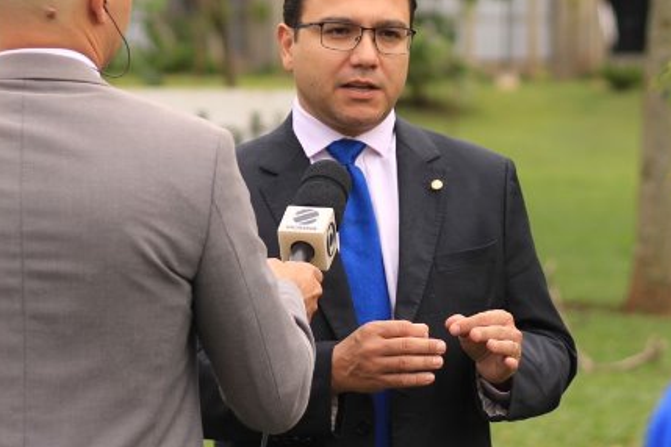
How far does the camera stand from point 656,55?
16532 mm

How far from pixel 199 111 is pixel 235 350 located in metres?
11.4

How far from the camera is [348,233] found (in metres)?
4.19

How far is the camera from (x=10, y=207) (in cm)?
302

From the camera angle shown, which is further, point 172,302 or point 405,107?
point 405,107

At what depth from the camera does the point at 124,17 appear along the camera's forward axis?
3262 mm

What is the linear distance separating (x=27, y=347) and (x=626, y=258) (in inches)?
737

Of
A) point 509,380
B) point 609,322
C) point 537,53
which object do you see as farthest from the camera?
point 537,53

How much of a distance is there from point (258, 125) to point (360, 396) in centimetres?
1067

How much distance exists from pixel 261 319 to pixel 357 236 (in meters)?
1.07

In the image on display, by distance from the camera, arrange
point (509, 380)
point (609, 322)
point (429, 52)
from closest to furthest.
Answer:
point (509, 380) → point (609, 322) → point (429, 52)

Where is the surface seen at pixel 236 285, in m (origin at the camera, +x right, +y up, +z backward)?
(-0.17, -0.11, -3.09)

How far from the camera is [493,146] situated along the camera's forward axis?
33.5 metres

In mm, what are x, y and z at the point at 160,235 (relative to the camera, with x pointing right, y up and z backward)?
(-302, -20, -3024)

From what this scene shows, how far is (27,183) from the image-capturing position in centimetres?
302

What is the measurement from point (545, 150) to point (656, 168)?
58.9 ft

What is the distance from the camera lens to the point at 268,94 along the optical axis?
1482 cm

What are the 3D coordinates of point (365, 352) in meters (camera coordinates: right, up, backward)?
(0.06, -0.28, -3.74)

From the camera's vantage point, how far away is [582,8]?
164 feet

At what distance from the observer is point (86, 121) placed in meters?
3.09

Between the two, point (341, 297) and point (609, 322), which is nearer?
point (341, 297)

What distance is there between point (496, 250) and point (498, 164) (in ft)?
0.78

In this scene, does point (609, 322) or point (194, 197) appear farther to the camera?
point (609, 322)
